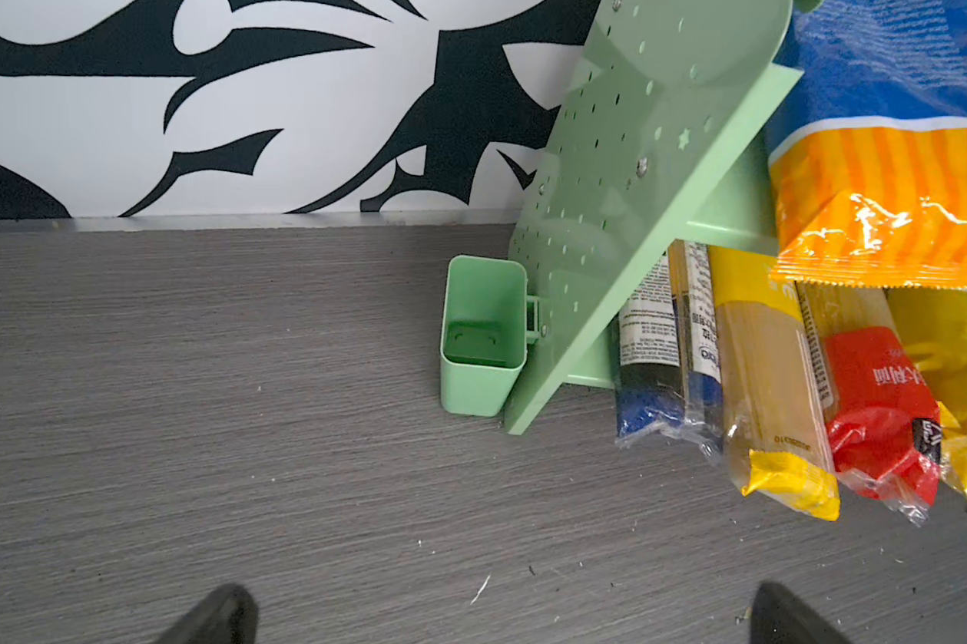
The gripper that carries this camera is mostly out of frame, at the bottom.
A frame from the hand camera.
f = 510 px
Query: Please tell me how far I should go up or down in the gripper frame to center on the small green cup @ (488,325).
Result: 4.9 inches down
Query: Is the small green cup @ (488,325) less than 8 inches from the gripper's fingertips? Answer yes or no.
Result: no
